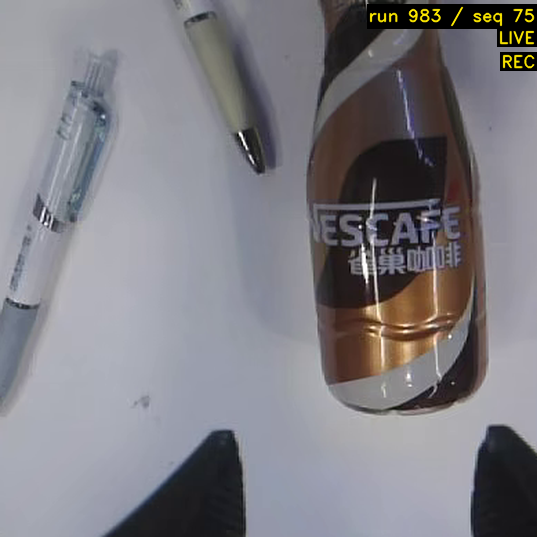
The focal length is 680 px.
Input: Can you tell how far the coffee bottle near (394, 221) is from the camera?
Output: around 0.200 m
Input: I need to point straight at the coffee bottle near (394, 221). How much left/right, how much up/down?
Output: right: 0.013 m / up: 0.013 m
